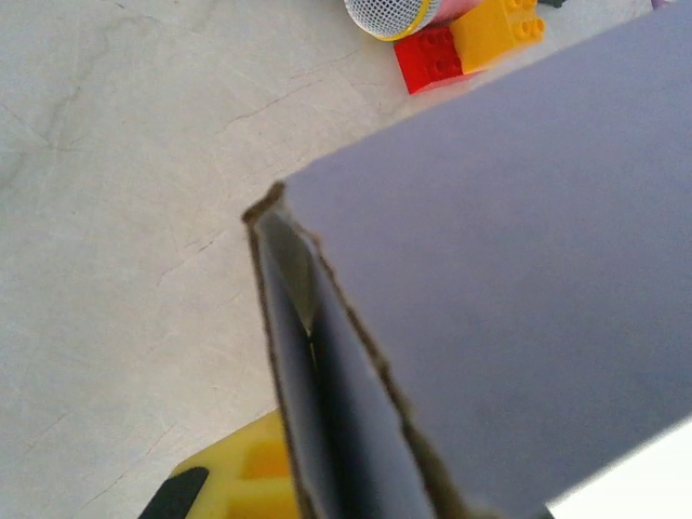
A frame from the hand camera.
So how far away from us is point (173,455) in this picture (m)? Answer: Roughly 0.184 metres.
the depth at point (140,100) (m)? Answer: Roughly 0.184 metres.
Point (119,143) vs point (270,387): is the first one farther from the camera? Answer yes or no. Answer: No.
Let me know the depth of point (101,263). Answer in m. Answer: Roughly 0.173 metres.
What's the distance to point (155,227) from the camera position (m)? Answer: Roughly 0.185 metres.
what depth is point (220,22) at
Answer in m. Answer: Roughly 0.206 metres.
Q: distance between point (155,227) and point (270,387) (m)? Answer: Roughly 0.094 metres.
